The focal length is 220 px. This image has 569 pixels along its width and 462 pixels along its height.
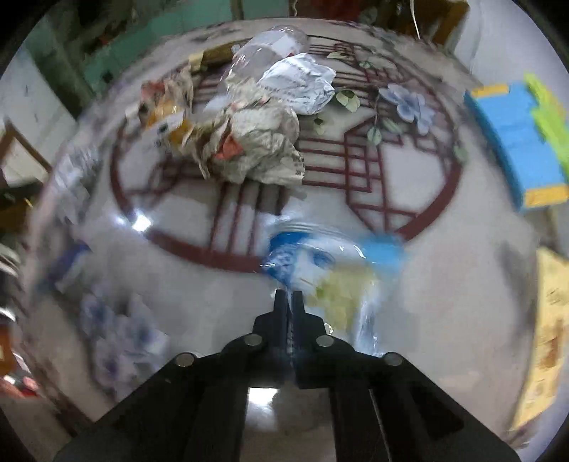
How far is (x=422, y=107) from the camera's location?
203mm

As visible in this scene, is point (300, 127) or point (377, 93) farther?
point (377, 93)

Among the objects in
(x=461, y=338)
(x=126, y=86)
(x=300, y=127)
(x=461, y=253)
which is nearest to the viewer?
(x=461, y=338)

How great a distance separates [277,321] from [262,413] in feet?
0.269

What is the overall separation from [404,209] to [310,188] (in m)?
0.078

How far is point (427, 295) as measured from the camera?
0.135m

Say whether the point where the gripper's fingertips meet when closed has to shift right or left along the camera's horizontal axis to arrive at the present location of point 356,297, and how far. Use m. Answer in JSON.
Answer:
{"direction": "right", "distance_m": 0.042}

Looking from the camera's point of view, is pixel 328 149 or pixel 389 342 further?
pixel 328 149

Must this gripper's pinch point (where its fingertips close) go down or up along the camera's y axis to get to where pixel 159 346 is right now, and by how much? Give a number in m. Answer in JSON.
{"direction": "down", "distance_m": 0.040}

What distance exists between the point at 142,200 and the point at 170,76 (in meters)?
0.247

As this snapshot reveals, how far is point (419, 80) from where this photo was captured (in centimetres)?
23.0

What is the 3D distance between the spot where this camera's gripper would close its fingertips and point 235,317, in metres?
0.036

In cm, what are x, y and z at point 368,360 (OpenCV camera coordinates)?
(3.0, 4.4, 6.7)

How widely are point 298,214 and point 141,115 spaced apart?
191mm

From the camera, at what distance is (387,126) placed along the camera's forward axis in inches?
7.36

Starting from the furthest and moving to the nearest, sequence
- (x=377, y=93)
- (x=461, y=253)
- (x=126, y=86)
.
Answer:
(x=126, y=86) > (x=377, y=93) > (x=461, y=253)

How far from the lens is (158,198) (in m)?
0.165

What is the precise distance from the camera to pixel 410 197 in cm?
16.0

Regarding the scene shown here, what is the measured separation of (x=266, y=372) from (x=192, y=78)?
34.9cm

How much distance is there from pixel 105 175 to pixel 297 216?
0.223m

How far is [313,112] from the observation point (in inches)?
7.04

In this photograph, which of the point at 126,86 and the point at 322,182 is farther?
the point at 126,86

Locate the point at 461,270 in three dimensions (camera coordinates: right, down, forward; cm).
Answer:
(14.7, 2.5, 13.9)

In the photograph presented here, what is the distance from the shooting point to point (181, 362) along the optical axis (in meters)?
0.063

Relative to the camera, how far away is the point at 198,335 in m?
0.130

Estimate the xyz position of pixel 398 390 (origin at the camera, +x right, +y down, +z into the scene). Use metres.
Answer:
(0.035, 0.047, 0.050)

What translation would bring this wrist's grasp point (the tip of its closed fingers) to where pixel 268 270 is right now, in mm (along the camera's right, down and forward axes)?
(-12, -17, 10)
